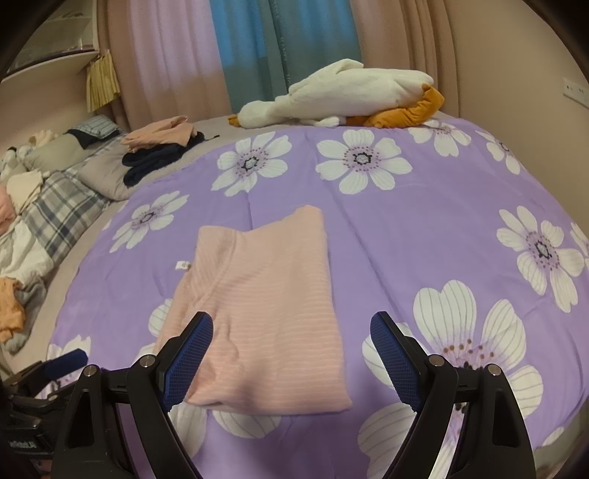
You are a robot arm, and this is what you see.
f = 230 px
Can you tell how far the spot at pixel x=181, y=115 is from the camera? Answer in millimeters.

1169 millimeters

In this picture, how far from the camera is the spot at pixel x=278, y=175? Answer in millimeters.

514 millimeters

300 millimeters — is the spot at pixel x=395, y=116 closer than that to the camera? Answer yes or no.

No

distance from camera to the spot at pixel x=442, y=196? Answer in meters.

0.374 meters

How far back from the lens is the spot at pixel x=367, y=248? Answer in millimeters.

310 millimeters

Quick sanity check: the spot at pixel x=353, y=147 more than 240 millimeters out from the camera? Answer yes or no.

Yes

